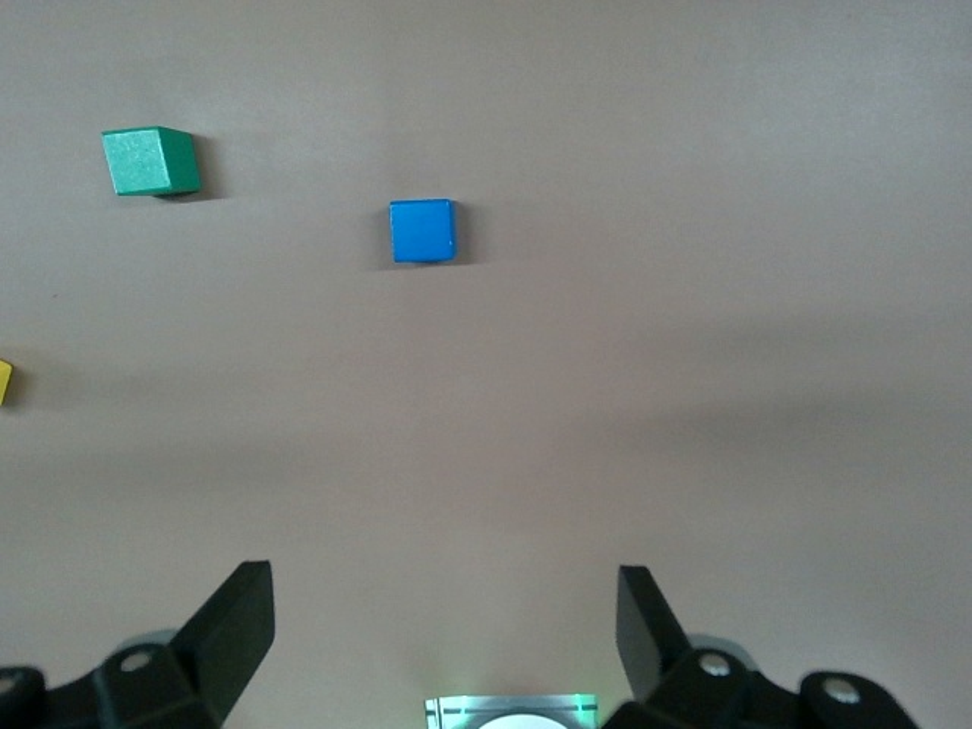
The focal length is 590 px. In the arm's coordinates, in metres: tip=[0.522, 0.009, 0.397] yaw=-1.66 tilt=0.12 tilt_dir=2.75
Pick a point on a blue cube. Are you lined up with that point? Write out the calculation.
Blue cube: pixel (422, 224)
Where the gripper would land: (489, 330)
Gap right in the image ≈ -0.053 m
Gap up in the image ≈ 0.099 m
Image right, in the arm's axes = (cos(yaw), sin(yaw)) = (cos(-1.66), sin(-1.66)) = (-0.089, -0.996)
Image up, in the arm's axes = (-sin(yaw), cos(yaw)) = (0.996, -0.089)
Move = gap right × image right + gap up × image up = -0.053 × (-0.089, -0.996) + 0.099 × (0.996, -0.089) = (0.103, 0.044) m
Target = tip + move = (0.522, 0.009) + (0.103, 0.044) = (0.625, 0.053) m
Distance to move = √(0.103² + 0.044²) = 0.112 m
Lined up (within 0.02 m)? 0.112 ≥ 0.02, so no
